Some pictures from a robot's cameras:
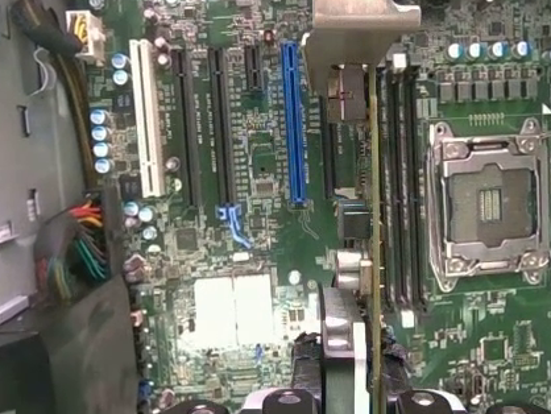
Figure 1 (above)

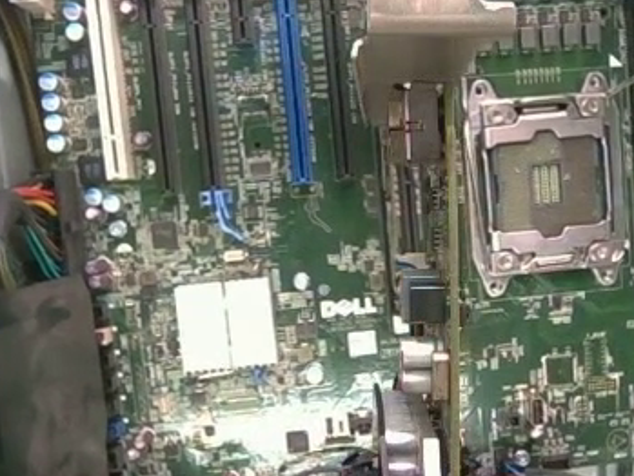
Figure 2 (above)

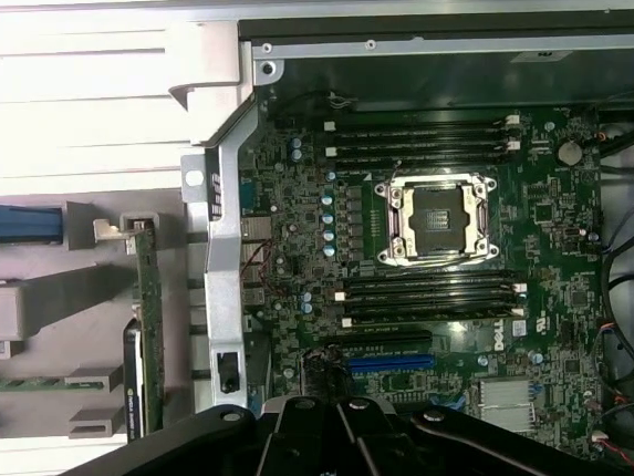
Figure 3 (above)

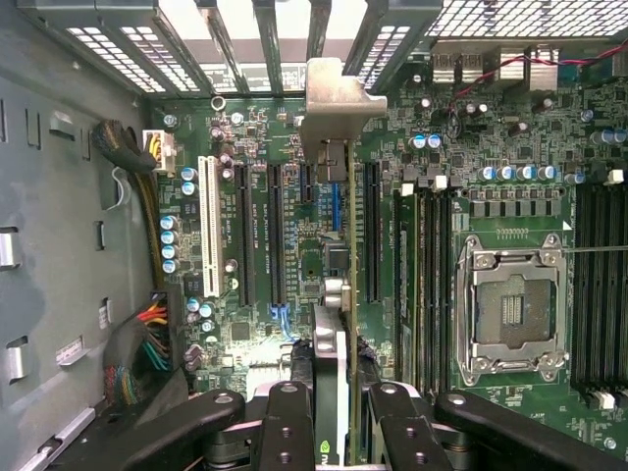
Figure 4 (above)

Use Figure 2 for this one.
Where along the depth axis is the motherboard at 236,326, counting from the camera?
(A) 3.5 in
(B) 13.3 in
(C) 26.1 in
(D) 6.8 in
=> (B) 13.3 in
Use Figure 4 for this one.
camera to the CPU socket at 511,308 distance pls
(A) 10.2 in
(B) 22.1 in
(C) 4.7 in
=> (A) 10.2 in
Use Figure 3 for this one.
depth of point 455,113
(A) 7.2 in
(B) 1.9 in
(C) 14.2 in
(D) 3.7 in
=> (C) 14.2 in
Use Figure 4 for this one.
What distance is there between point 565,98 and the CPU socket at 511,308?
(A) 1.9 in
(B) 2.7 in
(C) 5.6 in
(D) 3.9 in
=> (C) 5.6 in
